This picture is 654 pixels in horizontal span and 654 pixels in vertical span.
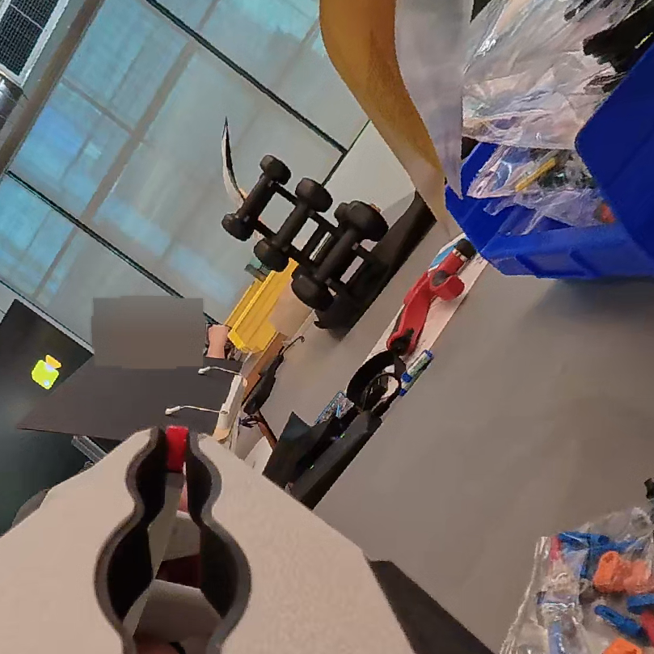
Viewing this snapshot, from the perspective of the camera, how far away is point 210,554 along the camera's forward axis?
0.321 feet

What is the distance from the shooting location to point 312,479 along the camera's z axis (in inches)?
26.93

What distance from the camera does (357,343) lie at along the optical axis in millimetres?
1068

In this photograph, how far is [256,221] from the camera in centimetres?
129.5

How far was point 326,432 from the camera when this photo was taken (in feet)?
2.494

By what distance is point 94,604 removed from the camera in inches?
2.94
